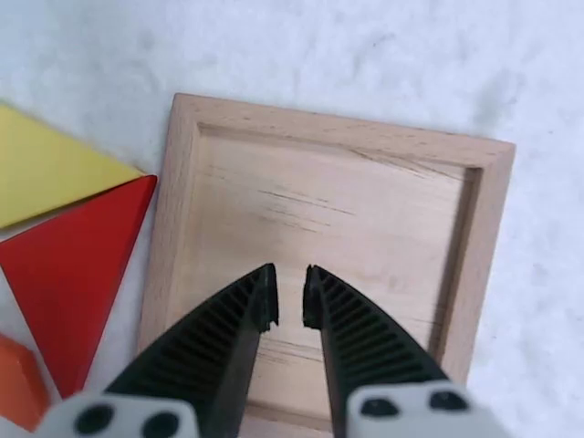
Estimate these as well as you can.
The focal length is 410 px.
- Depth of the point at (17, 191) from the viewer? Roughly is fine.
- 16 cm.
- If I'm looking through this camera, how far away is the point at (438, 89)? Roughly is fine.
- 15 cm.
- Is the separation between the point at (199, 131) and the camera under 30 cm? (Y/N)
- Y.
- Compute the depth of the point at (121, 100) in camera coordinates. Roughly is fine.
- 16 cm.
- So how far away from us is the point at (508, 335) in this picture? Roughly is fine.
- 15 cm.
